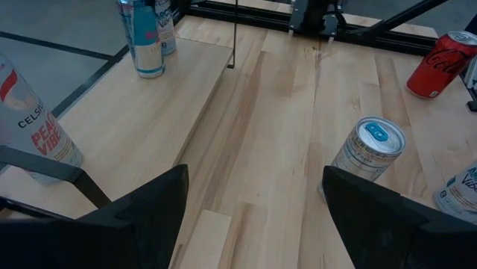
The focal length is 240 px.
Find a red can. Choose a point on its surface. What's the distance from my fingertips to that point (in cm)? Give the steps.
Where the fingertips would meet: pixel (262, 179), depth ~ 11.0 cm
Red can: pixel (444, 63), depth ~ 44.6 cm
Ahead = object depth - fingertip depth = 44.6 - 11.0 = 33.6 cm
Right of the fingertips ~ 37.1 cm
Down from the fingertips ~ -15.7 cm
Distance = sqrt(ahead**2 + right**2 + down**2) = sqrt(33.6**2 + 37.1**2 + (-15.7)**2) = 52.5 cm
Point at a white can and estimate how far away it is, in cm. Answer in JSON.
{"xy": [32, 133], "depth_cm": 23.7}
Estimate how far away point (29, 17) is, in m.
2.68
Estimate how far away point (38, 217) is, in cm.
30.9
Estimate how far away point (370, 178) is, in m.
0.28
